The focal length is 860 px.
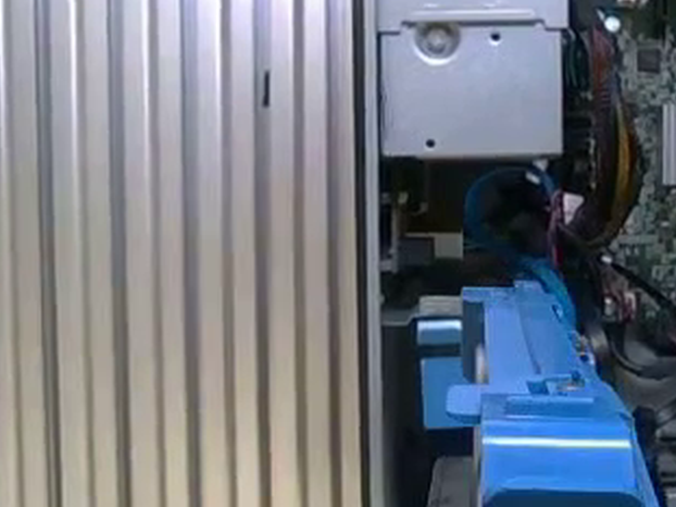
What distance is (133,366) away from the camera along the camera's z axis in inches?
19.42

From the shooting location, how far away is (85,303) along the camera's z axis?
495 mm

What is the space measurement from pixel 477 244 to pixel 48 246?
0.25 meters

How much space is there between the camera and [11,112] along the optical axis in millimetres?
495

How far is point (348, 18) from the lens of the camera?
1.528ft

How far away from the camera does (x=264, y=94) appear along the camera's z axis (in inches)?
18.67

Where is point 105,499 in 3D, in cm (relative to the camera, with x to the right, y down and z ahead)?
(-12.6, 13.5, 50.0)

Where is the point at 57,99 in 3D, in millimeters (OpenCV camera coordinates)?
(-150, -84, 488)

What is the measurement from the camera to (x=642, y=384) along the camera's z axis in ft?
1.44

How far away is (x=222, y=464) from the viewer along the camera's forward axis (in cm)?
48.9

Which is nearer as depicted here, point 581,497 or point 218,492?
point 581,497

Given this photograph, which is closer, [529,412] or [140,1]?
[529,412]

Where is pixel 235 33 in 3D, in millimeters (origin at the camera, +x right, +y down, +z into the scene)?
(-54, -119, 474)

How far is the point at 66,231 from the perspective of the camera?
0.49 meters

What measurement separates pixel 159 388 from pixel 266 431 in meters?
0.06

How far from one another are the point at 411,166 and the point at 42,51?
0.26 metres

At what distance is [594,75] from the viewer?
1.150 feet

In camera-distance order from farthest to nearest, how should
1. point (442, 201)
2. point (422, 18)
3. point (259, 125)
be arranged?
1. point (259, 125)
2. point (442, 201)
3. point (422, 18)

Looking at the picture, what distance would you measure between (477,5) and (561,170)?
5.52 inches

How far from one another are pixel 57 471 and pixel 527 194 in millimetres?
312

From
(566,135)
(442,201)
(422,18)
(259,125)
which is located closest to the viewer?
(422,18)

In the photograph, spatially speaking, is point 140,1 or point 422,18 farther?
point 140,1

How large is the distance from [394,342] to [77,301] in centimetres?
24.0
